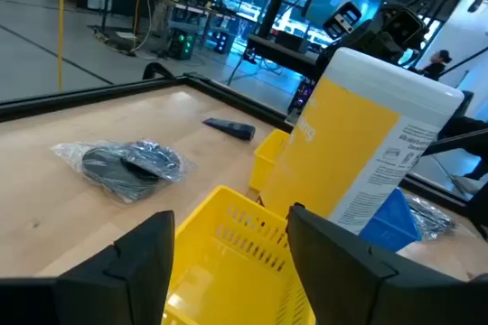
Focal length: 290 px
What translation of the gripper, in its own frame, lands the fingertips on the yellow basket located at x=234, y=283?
The fingertips need to go 0.8 inches right, 5.5 inches down and 4.8 inches forward.

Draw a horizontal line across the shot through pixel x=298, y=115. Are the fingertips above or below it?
The fingertips appear below pixel x=298, y=115 in the shot.

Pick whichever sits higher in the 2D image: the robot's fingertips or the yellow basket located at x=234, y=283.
The robot's fingertips are higher in the 2D image.

